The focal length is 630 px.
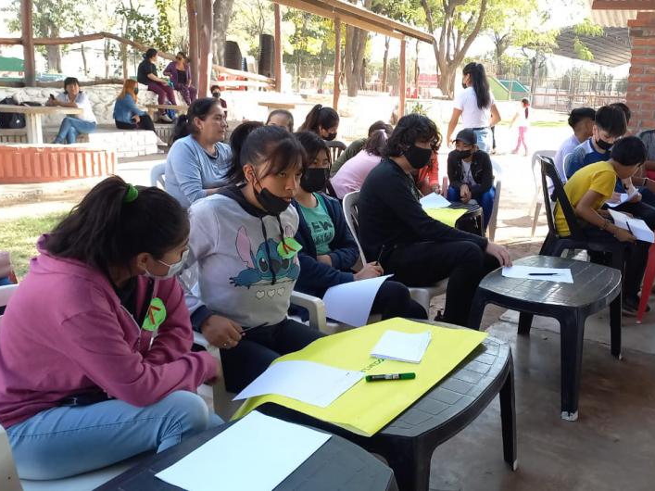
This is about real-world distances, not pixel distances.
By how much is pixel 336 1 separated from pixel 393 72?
4063 cm

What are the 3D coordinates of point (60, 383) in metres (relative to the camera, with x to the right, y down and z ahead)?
(-0.67, 0.34, 1.57)

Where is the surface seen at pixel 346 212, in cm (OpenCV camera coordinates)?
(11, -18, 347)

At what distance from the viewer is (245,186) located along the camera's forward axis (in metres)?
2.36

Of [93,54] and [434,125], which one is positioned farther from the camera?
[93,54]

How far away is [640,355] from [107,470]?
3123 mm

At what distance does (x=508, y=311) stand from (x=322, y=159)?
1.89 meters

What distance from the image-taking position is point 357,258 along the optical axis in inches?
127

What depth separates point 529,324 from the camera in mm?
3822

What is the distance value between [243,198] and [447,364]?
0.98 metres

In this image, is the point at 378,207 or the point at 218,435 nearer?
the point at 218,435

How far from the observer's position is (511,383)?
7.27ft

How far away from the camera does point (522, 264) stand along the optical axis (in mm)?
3366

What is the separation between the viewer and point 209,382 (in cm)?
192

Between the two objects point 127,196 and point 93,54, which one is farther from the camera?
point 93,54

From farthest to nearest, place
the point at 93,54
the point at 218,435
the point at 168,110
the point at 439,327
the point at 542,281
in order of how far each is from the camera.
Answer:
1. the point at 93,54
2. the point at 168,110
3. the point at 542,281
4. the point at 439,327
5. the point at 218,435

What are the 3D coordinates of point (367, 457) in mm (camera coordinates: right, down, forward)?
(82, 437, 1295)

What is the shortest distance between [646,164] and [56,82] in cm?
974

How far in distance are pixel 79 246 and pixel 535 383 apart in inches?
96.4

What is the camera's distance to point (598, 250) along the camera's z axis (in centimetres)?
415

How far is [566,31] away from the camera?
31.7 meters

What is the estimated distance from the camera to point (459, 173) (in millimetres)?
5346

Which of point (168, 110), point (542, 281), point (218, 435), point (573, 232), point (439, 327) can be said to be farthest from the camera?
point (168, 110)
